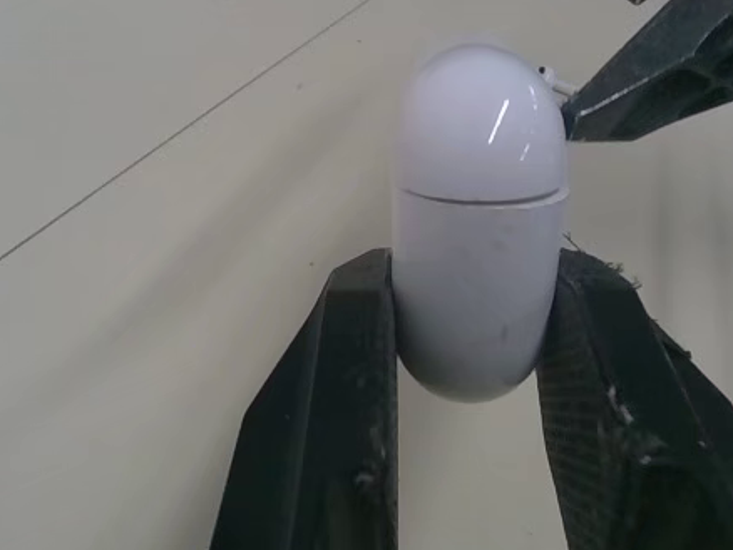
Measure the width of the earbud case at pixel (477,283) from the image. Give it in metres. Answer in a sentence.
Measured across, the earbud case at pixel (477,283) comes to 0.020 m.
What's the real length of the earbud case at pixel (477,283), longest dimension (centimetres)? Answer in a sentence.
The longest visible dimension of the earbud case at pixel (477,283) is 4.3 cm.
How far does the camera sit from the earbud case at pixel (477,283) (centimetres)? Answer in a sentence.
The distance from the camera to the earbud case at pixel (477,283) is 7.4 cm.
